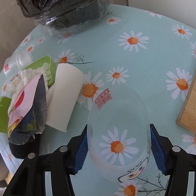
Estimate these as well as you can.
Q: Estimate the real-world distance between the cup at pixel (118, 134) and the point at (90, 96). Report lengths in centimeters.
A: 7.8 centimeters
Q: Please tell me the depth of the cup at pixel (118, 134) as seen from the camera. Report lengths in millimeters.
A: 161 millimeters
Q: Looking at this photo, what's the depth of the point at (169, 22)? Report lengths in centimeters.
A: 21.0 centimeters
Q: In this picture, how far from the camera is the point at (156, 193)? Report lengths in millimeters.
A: 114 millimeters
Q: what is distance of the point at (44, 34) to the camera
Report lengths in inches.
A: 13.1 inches
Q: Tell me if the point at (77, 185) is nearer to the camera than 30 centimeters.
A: yes
